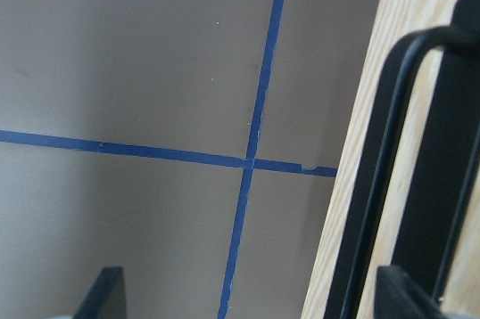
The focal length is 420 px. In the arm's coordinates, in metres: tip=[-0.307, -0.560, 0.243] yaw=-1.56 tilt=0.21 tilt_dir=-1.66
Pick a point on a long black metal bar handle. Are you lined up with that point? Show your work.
Long black metal bar handle: pixel (406, 55)
Where the gripper would land: (183, 162)
Error right in the picture ~ 0.046 m
Error up in the picture ~ 0.081 m
Picture right, in the arm's axes = (cos(yaw), sin(yaw)) = (cos(-1.56), sin(-1.56)) = (0.011, -1.000)
Picture up, in the arm's axes = (-sin(yaw), cos(yaw)) = (1.000, 0.011)
Move = error right * picture right + error up * picture up = 0.046 * (0.011, -1.000) + 0.081 * (1.000, 0.011) = (0.082, -0.045) m
Goal = tip + move = (-0.307, -0.560) + (0.082, -0.045) = (-0.225, -0.605) m
Distance to move = sqrt(0.082**2 + (-0.045)**2) = 0.094 m
Lined up (within 0.02 m)? 0.094 >= 0.02, so no
